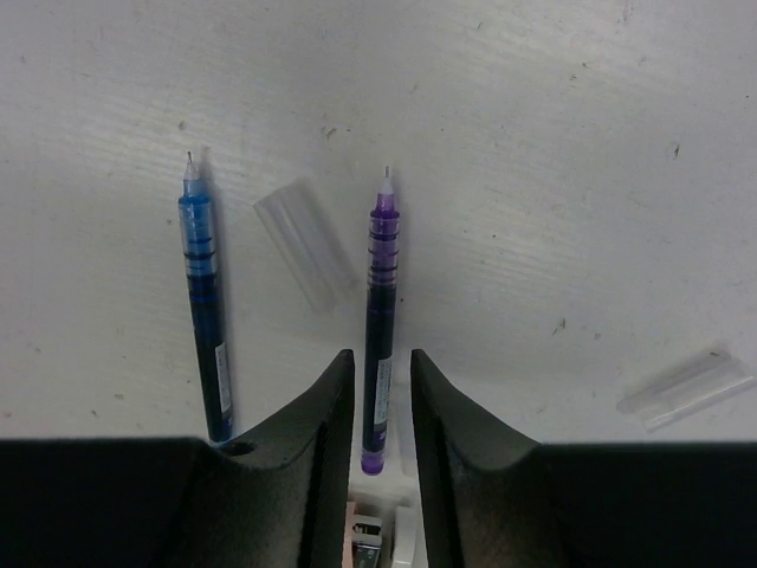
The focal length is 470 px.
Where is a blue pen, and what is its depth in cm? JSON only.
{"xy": [202, 308], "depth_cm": 15.5}
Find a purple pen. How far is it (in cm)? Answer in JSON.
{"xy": [381, 296], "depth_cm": 15.1}
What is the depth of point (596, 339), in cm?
16.7
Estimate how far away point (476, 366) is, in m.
0.173
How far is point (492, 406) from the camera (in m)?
0.182
